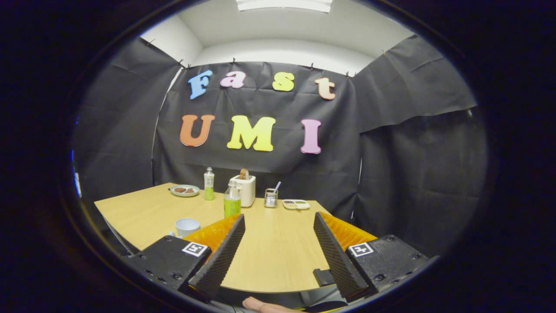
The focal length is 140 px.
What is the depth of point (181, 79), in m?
0.946
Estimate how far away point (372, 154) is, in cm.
93.3
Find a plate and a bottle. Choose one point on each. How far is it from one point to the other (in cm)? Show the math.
Plate: pixel (292, 203), depth ≈ 81.6 cm
Bottle: pixel (209, 175), depth ≈ 74.0 cm
Gap across the image ≈ 53.0 cm
Depth gap = 81.6 - 74.0 = 7.6 cm
Distance = √(gap across the image² + depth gap²) = √(53.0² + 7.6²) = 53.5 cm
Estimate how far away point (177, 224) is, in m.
0.287
